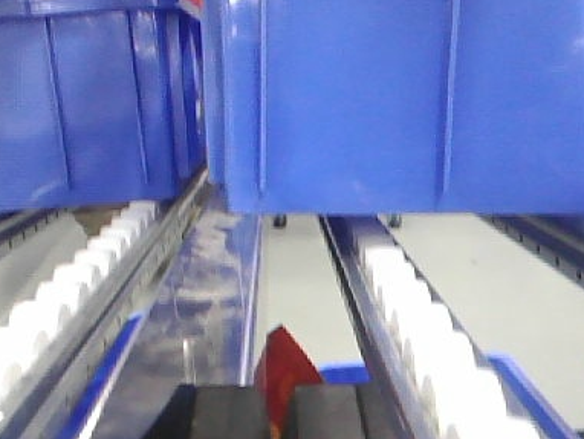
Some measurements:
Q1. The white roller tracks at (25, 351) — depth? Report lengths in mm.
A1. 328 millimetres.

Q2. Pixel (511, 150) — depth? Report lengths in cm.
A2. 43.2 centimetres.

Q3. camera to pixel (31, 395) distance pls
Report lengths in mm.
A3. 300 millimetres.

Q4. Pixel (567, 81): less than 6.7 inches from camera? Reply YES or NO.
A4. NO.

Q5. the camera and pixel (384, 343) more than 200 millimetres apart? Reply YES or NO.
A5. YES.

